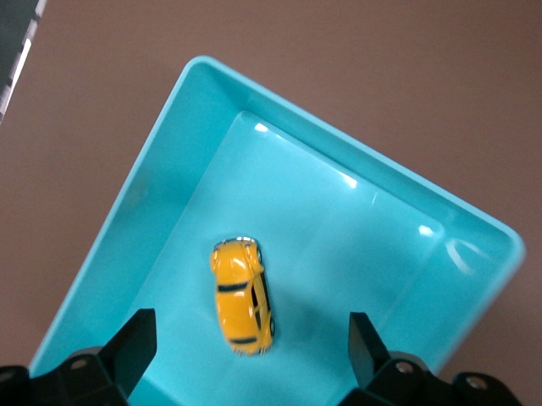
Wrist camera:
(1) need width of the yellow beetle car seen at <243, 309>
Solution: 4.7 centimetres.
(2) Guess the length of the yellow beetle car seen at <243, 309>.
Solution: 10.8 centimetres.
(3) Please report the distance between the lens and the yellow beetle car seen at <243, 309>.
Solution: 29.0 centimetres.
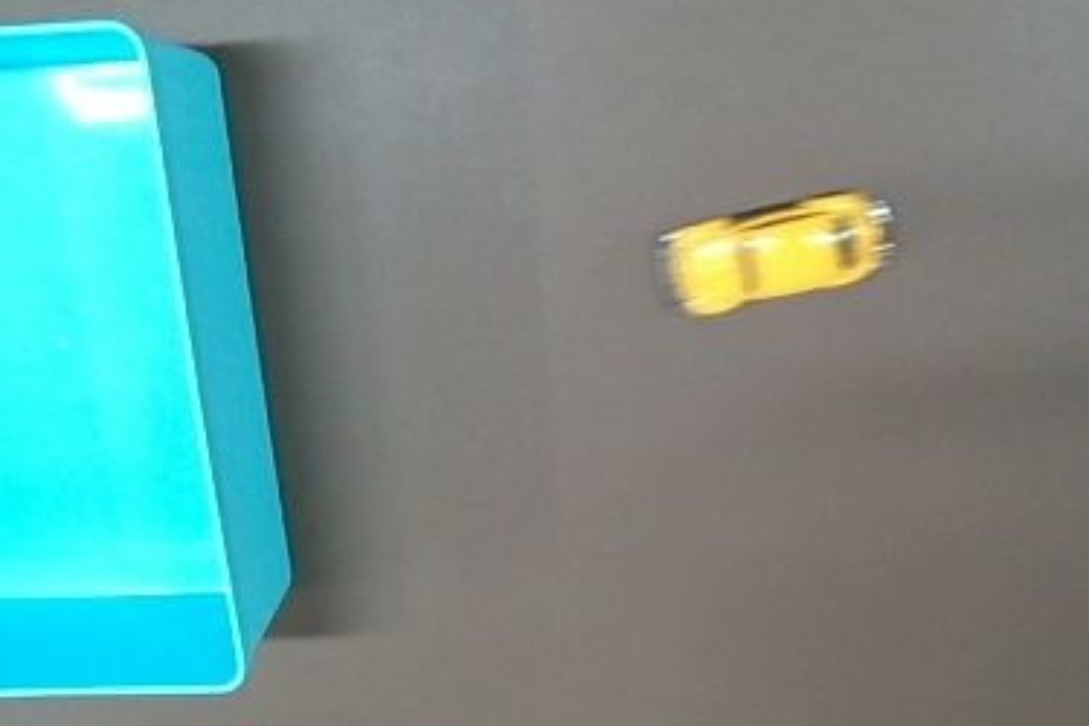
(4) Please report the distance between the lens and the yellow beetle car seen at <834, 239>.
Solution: 57.9 centimetres.
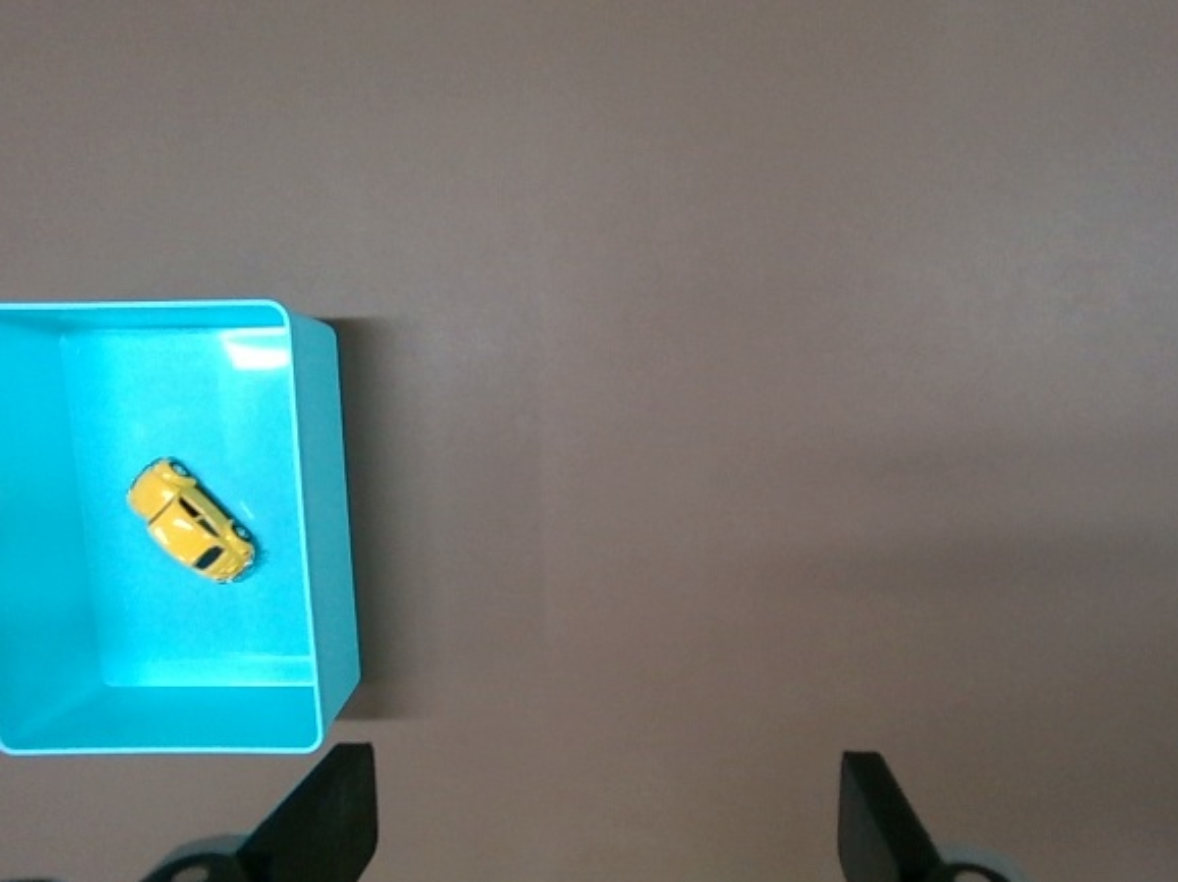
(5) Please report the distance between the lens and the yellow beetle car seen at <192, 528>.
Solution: 61.1 centimetres.
